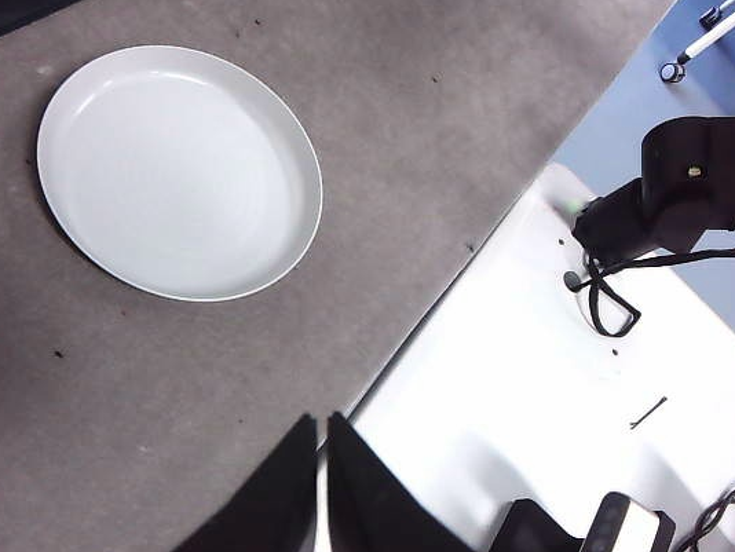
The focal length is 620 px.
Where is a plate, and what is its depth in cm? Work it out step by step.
Pixel: (178, 172)
Opposite edges: (45, 111), (314, 235)
Span in pixels = √((314 − 45)² + (235 − 111)²) = 296 px
True span ≈ 18.8 cm
Depth = focal length × true span / span in pixels = 620 × 18.8 / 296 = 39.4 cm
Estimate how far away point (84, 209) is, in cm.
38.7
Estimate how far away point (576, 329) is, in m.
0.531
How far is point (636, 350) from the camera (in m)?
0.551
